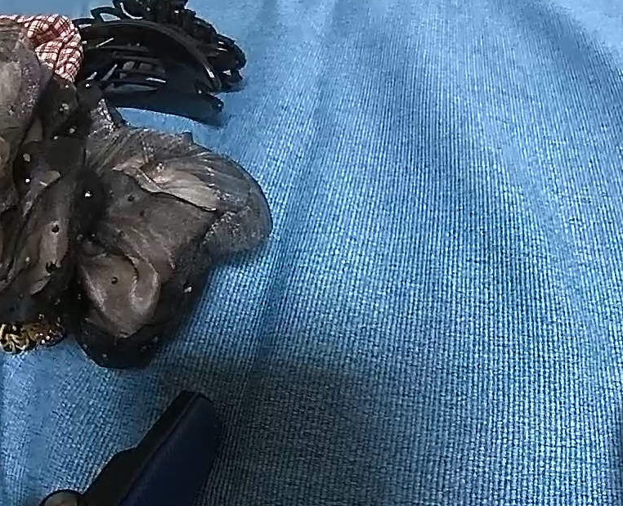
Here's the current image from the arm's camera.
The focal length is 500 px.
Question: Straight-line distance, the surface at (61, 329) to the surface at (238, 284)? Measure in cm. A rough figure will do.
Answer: Somewhere around 5 centimeters.

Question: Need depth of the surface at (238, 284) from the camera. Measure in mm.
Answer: 137 millimeters, roughly.

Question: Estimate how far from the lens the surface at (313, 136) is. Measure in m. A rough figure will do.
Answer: 0.17 meters.

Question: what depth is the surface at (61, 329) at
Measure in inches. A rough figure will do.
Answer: The surface at (61, 329) sits about 5 inches away.

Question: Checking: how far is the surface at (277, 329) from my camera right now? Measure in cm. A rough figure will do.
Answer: The depth is 13 centimeters.

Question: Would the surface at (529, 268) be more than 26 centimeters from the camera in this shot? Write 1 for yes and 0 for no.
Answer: 0

